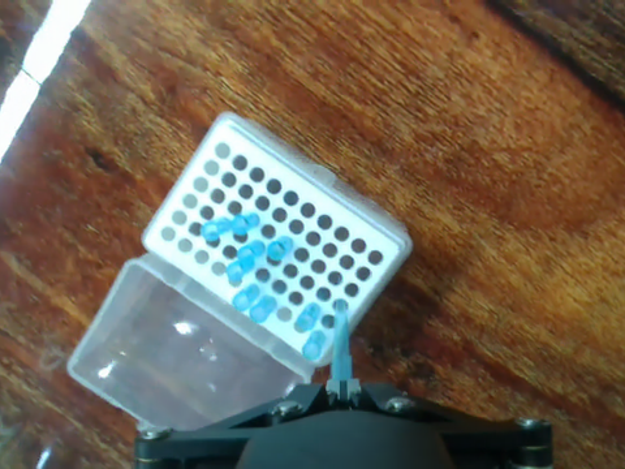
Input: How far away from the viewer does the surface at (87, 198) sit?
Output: 37.7 centimeters
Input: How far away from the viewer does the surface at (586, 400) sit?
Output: 34.9 centimeters
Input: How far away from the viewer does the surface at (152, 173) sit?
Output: 36.8 centimeters
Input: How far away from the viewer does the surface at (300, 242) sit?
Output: 30.3 centimeters
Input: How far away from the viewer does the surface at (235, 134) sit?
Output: 29.9 centimeters
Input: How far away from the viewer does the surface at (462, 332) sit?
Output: 35.5 centimeters
